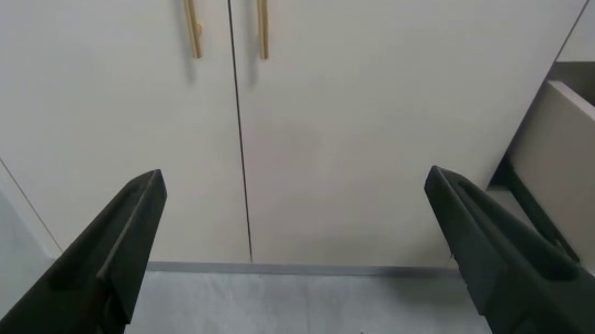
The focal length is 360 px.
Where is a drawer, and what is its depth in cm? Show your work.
Pixel: (565, 152)
Endpoints: (565, 64), (565, 237)
Size in the image = 237 − 64 = 173 px
Actual size ≈ 22.1 cm
Distance from the camera = focal length × actual size ÷ size in the image = 360 × 22.1 ÷ 173 = 46.0 cm
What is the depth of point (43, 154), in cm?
54.6
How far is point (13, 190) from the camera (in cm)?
59.9
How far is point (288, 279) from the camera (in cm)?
80.9
